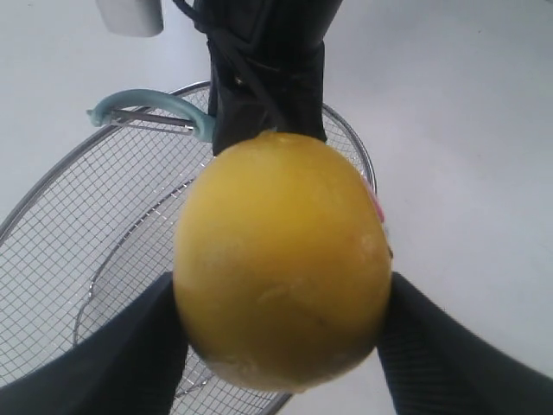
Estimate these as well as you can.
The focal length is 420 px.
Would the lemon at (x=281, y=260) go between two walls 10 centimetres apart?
Yep
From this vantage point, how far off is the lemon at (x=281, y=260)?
It's roughly 8.9 centimetres from the lens.
